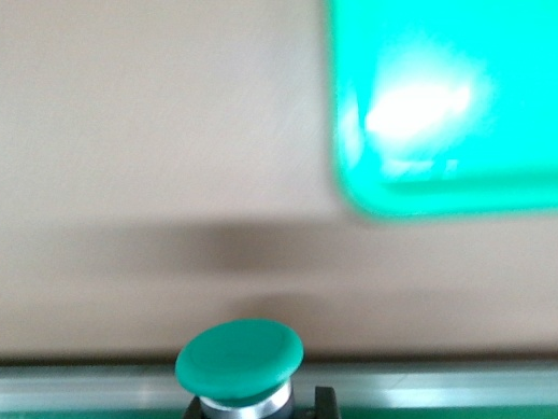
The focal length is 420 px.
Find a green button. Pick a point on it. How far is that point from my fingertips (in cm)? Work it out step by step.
Where the fingertips would meet: at (268, 411), depth ~ 16.4 cm
Green button: at (240, 360), depth ~ 12.6 cm
Ahead = object depth - fingertip depth = 12.6 - 16.4 = -3.8 cm
Right of the fingertips ~ -0.6 cm
Down from the fingertips ~ -2.9 cm
Distance = sqrt(ahead**2 + right**2 + down**2) = sqrt((-3.8)**2 + (-0.6)**2 + (-2.9)**2) = 4.8 cm
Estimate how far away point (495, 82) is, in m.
0.21
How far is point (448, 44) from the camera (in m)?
0.21
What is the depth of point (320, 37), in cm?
20.7
